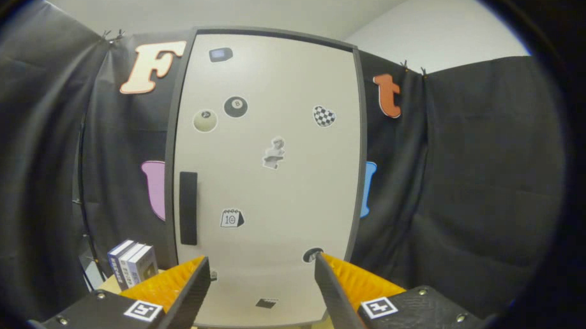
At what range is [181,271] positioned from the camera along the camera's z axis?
10.0cm

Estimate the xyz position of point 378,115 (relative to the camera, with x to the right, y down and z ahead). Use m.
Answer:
(0.409, -0.268, 0.907)

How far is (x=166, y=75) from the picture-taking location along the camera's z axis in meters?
0.64

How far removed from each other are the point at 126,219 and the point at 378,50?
218.2 centimetres

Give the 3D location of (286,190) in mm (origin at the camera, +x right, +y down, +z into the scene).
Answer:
(-10, 52, 358)

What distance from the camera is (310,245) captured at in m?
0.37

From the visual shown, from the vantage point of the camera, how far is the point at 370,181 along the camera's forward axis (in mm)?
922

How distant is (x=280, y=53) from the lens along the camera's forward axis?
0.35 metres

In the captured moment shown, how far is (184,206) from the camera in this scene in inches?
11.81

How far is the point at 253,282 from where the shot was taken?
355 mm

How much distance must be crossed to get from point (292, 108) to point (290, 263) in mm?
333

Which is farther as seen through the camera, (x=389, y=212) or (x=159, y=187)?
(x=389, y=212)

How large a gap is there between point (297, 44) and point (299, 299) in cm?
63.5

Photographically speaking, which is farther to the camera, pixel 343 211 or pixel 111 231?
pixel 111 231

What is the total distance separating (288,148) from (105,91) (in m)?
0.87

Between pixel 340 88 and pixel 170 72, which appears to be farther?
pixel 170 72

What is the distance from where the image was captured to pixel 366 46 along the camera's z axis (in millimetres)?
1607
